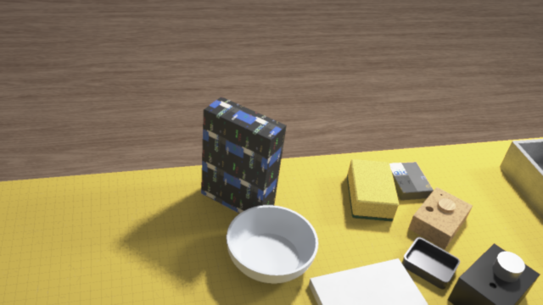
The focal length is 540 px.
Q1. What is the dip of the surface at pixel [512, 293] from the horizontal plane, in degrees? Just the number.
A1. 0

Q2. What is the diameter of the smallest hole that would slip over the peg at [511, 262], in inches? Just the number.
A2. 1.4

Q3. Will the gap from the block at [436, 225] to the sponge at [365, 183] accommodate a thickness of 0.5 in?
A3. yes

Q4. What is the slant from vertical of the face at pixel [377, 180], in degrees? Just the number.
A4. 90

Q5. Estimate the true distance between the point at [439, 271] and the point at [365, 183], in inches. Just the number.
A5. 6.7

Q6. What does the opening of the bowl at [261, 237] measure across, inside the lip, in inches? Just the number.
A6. 4.6

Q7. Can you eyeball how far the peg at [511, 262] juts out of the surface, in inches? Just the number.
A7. 0.8

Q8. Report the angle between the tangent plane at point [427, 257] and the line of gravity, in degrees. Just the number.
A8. 89

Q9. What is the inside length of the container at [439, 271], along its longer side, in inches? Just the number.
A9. 2.5

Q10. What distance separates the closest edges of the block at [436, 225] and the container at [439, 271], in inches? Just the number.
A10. 0.8

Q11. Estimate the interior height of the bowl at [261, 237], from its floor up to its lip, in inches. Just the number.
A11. 1.4

